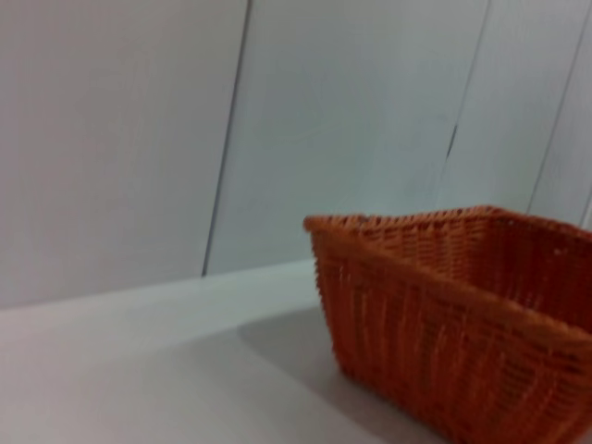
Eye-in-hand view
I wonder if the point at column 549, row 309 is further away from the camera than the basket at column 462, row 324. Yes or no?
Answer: yes
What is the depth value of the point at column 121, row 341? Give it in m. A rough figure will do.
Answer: It's 0.41m away.
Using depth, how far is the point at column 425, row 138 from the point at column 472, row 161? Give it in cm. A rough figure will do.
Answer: I get 14cm.
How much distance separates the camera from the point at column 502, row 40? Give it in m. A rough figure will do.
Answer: 0.72m from the camera.
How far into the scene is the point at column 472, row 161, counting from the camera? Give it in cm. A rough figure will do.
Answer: 79cm from the camera.
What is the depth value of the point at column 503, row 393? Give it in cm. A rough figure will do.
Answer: Maybe 32cm.
